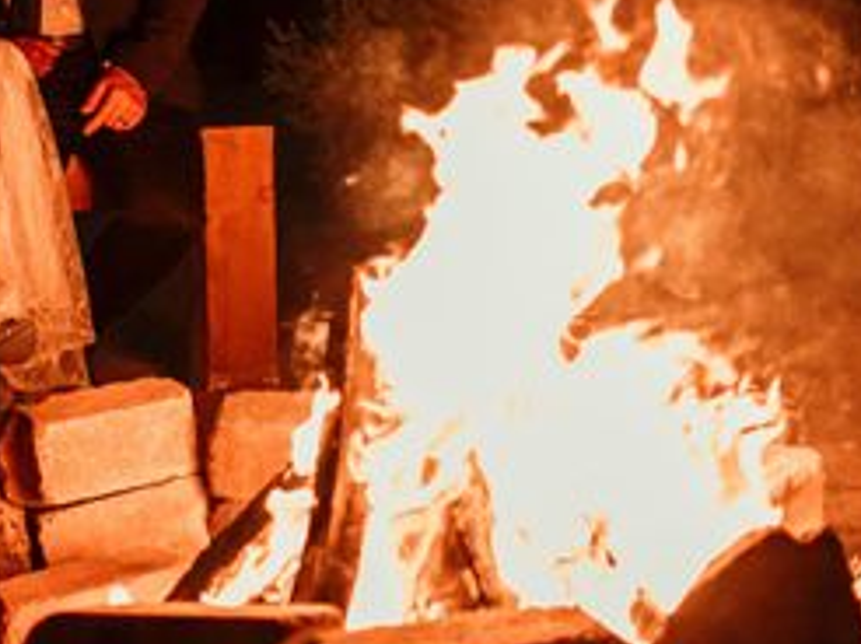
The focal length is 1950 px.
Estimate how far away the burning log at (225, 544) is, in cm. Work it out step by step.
Edge pixels: (290, 473), (180, 601)
Actual size: about 37.8 cm
Size in the image = sqrt((290 - 180)^2 + (601 - 473)^2) = 169 px
Distance from the camera = focal length * actual size / size in the image = 1950 * 37.8 / 169 = 436.2 cm
